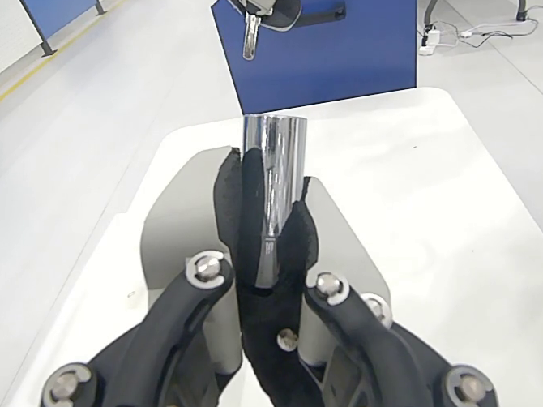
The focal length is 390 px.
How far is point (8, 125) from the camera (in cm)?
278.9
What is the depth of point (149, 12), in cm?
449.0
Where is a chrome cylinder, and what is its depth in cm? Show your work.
Location: (275, 140)
Edge pixels: (265, 288), (276, 115)
Span in the image = √((276 - 265)² + (288 - 115)²) = 173 px
Physical span ≈ 5.1 cm
Distance = focal length · physical span / span in the image = 390 · 5.1 / 173 = 11.5 cm
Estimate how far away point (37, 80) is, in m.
3.436
